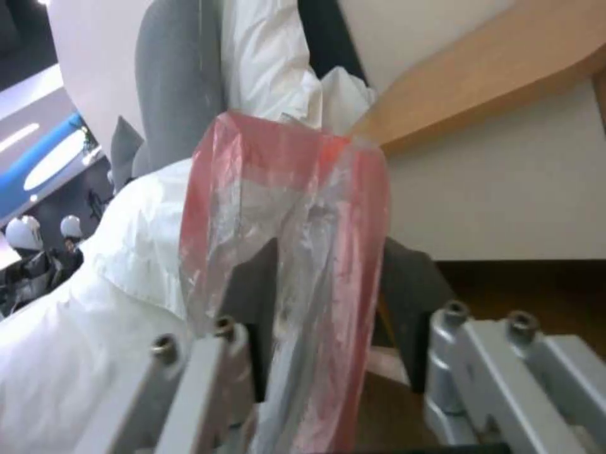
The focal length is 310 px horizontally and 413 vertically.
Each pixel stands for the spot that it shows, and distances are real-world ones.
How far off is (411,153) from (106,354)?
0.438 meters

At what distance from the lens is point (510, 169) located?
332 millimetres

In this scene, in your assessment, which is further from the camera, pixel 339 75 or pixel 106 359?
pixel 339 75

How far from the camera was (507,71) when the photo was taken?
12.76 inches

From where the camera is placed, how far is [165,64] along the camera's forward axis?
64.5 centimetres

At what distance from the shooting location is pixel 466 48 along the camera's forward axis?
0.510 meters

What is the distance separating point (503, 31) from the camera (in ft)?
1.455

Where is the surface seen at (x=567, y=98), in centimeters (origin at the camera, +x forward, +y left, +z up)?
(27.1, -23.7, 8.7)

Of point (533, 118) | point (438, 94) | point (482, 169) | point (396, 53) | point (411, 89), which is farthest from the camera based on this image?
point (396, 53)

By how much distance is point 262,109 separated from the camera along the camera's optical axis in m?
0.684

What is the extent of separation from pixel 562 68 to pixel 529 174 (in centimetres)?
9.6

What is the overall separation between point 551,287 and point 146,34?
0.908 metres

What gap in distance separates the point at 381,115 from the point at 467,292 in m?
0.358

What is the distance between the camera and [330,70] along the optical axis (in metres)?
0.786

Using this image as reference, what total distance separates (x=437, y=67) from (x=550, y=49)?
0.257 meters

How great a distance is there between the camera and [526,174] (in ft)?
1.064

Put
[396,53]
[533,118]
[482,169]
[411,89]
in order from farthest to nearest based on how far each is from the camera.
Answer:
[396,53] → [411,89] → [482,169] → [533,118]

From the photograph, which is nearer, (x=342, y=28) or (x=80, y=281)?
(x=80, y=281)

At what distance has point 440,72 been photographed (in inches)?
19.89

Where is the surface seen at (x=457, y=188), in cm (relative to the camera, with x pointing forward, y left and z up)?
(38.5, -19.5, 3.8)

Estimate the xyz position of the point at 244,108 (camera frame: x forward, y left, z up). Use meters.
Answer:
(0.713, 0.136, 0.211)

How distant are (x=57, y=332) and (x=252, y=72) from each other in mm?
517
